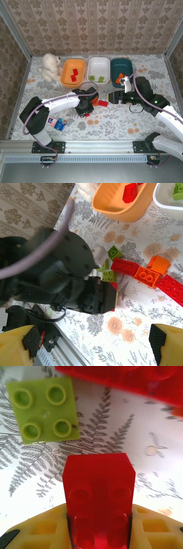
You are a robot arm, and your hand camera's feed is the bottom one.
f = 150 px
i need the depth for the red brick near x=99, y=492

It's roughly 0.065 meters from the lens.

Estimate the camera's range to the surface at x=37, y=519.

0.072 meters.

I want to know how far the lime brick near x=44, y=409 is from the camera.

Roughly 0.076 meters from the viewpoint.

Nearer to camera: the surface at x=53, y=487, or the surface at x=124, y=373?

The surface at x=124, y=373 sits closer.

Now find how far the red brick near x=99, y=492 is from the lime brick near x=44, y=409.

About 0.049 meters.

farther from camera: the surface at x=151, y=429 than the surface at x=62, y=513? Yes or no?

Yes.

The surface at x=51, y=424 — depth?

It's roughly 0.079 meters from the lens.

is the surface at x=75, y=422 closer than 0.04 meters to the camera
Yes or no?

No.

